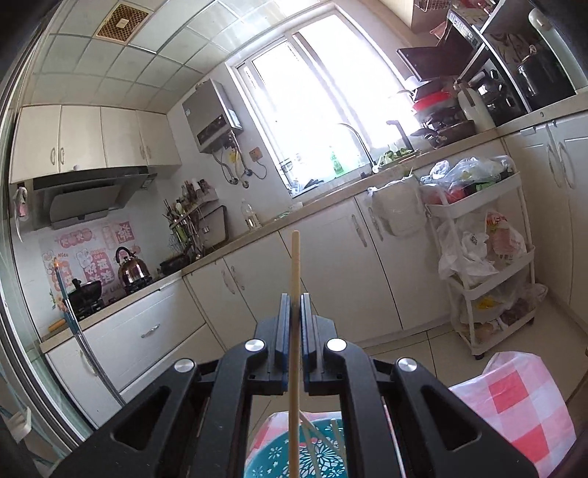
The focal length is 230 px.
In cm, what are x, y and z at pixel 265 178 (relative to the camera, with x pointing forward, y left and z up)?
(157.3, 21.7, 48.5)

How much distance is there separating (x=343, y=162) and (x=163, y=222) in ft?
5.288

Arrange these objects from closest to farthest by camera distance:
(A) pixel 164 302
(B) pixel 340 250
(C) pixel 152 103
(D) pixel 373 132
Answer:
1. (B) pixel 340 250
2. (A) pixel 164 302
3. (D) pixel 373 132
4. (C) pixel 152 103

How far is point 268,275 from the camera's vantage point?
3.672 feet

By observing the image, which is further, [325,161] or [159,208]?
[159,208]

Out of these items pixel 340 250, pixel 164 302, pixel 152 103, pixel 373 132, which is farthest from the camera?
pixel 152 103

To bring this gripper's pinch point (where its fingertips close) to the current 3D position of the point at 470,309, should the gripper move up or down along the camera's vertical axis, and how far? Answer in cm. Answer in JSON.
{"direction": "down", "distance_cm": 17.8}

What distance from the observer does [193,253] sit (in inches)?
64.98

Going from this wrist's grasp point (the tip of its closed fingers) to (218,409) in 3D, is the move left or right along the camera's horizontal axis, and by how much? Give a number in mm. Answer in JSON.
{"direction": "left", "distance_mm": 22}

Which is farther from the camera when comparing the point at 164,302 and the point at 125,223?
the point at 125,223

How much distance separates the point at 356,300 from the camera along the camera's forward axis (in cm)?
99.5

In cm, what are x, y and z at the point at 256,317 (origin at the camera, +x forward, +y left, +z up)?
(122.1, 22.2, -40.6)

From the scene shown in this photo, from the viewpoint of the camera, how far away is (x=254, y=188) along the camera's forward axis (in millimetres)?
1613

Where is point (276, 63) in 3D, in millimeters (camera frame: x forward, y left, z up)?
(1415, 155, 1514)

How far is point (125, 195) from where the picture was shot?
1.373 meters

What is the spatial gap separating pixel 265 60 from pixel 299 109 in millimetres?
649

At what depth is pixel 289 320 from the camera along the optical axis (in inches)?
3.98

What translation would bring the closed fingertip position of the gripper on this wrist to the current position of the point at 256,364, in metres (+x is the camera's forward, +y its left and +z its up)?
(-0.056, 0.015, -0.006)

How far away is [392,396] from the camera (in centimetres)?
6.0

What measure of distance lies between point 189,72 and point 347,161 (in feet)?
5.181

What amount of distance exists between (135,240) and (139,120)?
1.066 metres

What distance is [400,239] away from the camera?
853 millimetres

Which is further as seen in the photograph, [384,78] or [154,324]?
[384,78]

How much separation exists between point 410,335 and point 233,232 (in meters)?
1.412

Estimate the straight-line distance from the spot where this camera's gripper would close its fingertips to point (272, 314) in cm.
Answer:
110.4

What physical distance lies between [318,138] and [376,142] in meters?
0.412

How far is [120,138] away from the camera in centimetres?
121.0
